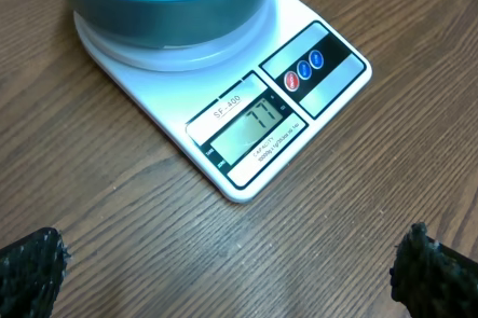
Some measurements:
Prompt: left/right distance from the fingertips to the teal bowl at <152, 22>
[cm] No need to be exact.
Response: 4 cm to the left

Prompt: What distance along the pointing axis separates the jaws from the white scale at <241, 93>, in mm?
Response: roughly 154 mm

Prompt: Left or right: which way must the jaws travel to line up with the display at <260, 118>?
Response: right

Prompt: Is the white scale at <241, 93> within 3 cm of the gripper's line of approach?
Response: yes

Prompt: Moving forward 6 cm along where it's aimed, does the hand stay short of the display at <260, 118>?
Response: yes

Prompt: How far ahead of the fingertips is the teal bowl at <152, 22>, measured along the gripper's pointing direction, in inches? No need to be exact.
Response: roughly 5 in

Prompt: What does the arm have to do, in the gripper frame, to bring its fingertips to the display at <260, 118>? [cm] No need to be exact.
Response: 2 cm to the right, 3 cm down, 14 cm forward

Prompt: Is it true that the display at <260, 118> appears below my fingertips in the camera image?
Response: no

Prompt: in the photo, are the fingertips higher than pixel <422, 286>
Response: yes

